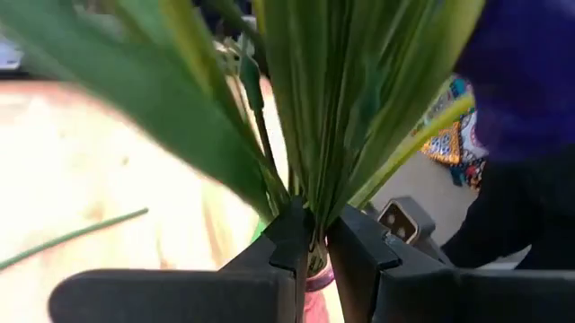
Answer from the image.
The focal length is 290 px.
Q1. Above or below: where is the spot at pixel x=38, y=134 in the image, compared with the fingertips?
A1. above

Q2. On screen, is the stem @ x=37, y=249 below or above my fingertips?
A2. below

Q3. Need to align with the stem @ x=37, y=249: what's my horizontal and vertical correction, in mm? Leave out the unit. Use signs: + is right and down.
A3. [-235, +103]

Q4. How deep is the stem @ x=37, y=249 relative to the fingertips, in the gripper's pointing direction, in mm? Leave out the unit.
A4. 117

